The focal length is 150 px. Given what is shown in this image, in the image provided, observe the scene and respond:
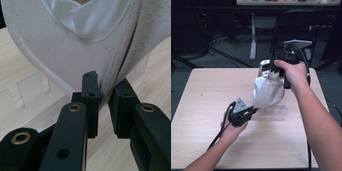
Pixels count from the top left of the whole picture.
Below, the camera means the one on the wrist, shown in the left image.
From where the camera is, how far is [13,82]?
0.270 m

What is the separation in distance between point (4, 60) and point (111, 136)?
0.257m

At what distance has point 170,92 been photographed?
243 millimetres

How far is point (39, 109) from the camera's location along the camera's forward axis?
0.216 m

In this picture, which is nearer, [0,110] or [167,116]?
[0,110]

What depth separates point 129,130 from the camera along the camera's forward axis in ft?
0.283

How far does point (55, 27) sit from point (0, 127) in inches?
5.15

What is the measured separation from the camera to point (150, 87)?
9.89 inches

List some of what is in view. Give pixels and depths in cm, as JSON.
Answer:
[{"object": "bag", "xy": [59, 53], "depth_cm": 17.3}]

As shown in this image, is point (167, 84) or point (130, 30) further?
point (167, 84)

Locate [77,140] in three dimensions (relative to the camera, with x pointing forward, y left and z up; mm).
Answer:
(56, 3, -20)

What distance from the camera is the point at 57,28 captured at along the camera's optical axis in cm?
17.0

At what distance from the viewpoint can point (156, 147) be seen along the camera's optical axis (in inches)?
2.13

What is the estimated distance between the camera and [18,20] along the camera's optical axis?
17.2cm

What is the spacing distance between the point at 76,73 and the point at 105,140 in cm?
9.3

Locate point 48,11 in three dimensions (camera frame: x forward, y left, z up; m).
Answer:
(0.168, 0.040, 0.080)

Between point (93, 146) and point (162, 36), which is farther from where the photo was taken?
point (93, 146)

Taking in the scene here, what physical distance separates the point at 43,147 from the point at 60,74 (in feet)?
0.382
